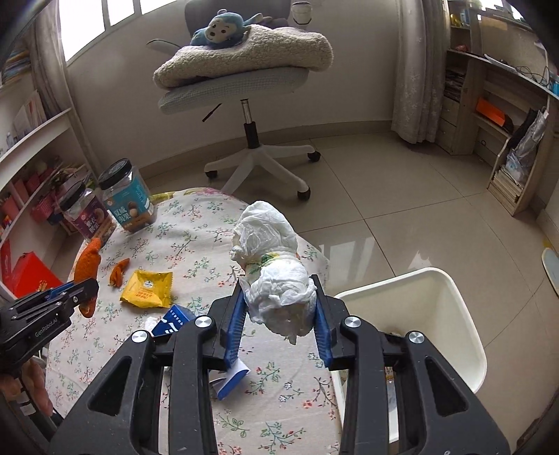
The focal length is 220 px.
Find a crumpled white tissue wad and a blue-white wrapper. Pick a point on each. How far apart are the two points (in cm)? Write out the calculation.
Crumpled white tissue wad: pixel (273, 266), depth ≈ 10.1 cm
Blue-white wrapper: pixel (174, 319), depth ≈ 24.0 cm
Difference across the image ≈ 16.7 cm
Depth difference = 24.0 − 10.1 = 13.9 cm
Total distance = √(difference across the image² + depth difference²) = √(16.7² + 13.9²) = 21.7 cm
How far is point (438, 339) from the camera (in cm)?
26.7
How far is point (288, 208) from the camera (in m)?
0.824
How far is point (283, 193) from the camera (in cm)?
89.5
